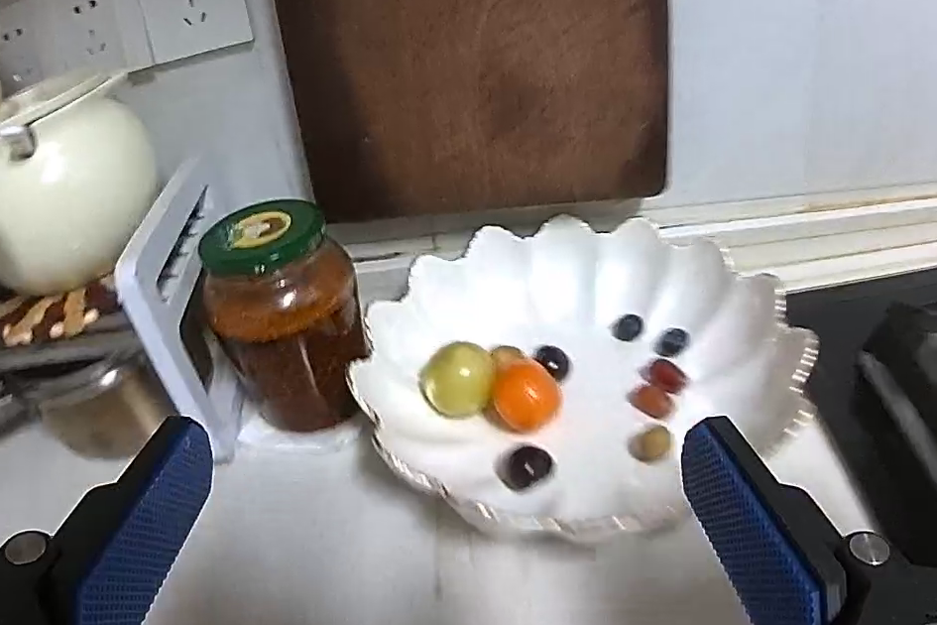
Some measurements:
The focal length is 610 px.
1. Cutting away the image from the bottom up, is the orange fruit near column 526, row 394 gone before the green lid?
yes
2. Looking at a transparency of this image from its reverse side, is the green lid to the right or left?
right
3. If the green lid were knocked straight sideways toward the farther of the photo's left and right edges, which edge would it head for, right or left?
right
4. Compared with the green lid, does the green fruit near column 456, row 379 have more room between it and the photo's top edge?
yes
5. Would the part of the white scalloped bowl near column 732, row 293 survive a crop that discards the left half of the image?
yes
